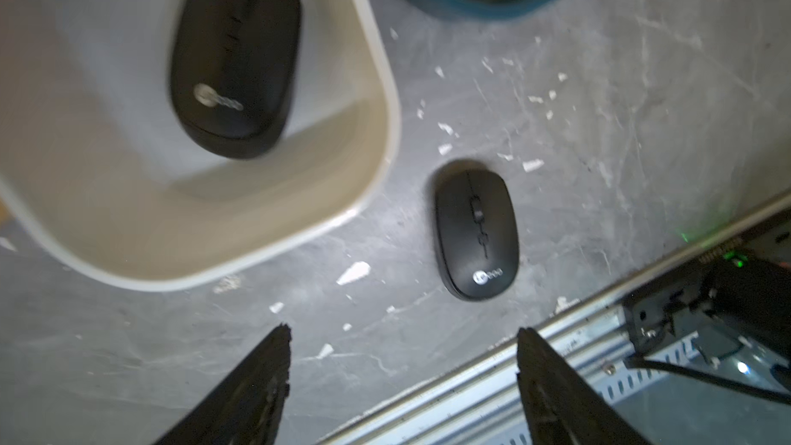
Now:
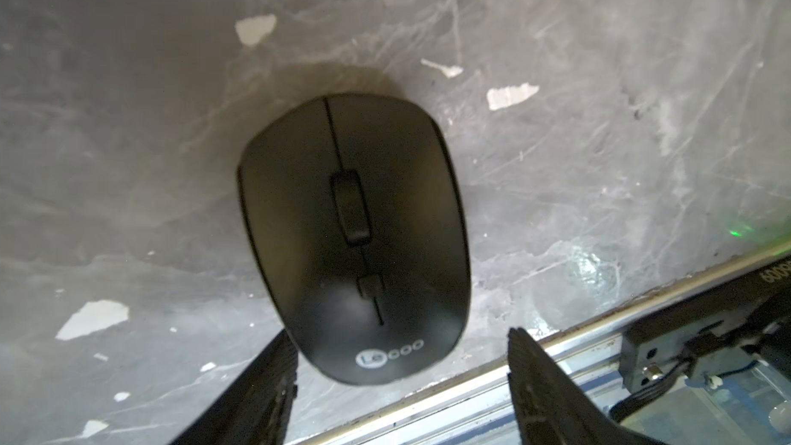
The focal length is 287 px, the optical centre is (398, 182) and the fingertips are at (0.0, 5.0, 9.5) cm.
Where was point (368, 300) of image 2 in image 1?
[482, 245]
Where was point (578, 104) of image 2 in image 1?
[561, 167]
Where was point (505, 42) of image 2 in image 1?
[528, 146]
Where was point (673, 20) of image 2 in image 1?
[593, 132]
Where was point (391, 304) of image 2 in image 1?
[490, 249]
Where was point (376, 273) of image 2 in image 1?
[485, 234]
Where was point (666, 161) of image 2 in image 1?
[611, 190]
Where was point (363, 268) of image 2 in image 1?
[480, 232]
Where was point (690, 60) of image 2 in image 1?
[605, 146]
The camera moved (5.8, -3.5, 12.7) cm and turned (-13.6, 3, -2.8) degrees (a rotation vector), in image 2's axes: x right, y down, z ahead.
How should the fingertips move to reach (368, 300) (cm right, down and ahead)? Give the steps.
Same point in image 1: (482, 245)
Lens distortion: small
Without the rotation = (482, 245) rotated by (13.6, -3, 2.8) degrees = (463, 179)
Parallax in y = 179 − 300 = -121 px
Pixels from centre = 179 − 182 = -3 px
Depth = (focal length × move down − pixels from centre × move ahead) ÷ parallax = (287 × (-3.5) − (-3) × 12.7) ÷ (-121) = (-1004.5 − (-38.1)) ÷ (-121) = -966.4 ÷ (-121) = 8.0 cm
Right of the camera ≈ -0.8 cm
Down from the camera ≈ 3.1 cm
From the fingertips = (right, down, depth) − fingertips = (-0.8, 3.1, 8.0) − (0.0, 5.0, 9.5) = (-0.8, -1.9, -1.5) cm
If I closed now, would that point be between the fingertips? no
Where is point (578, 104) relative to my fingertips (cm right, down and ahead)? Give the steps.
Same point in image 1: (561, 167)
Lens distortion: small
Without the rotation = (561, 167) rotated by (13.6, -3, 2.8) degrees = (550, 106)
Parallax in x = 550 − 578 = -28 px
Pixels from centre = 550 − 398 = 152 px
Depth = (focal length × move right − pixels from centre × move ahead) ÷ parallax = (287 × 5.8 − 152 × 12.7) ÷ (-28) = (1664.6 − 1930.4) ÷ (-28) = -265.8 ÷ (-28) = 9.5 cm
Right of the camera ≈ 5.9 cm
Down from the camera ≈ -2.4 cm
From the fingertips = (right, down, depth) − fingertips = (5.9, -2.4, 9.5) − (0.0, 5.0, 9.5) = (5.9, -7.4, 0.0) cm
If I closed now, would that point be between the fingertips? no
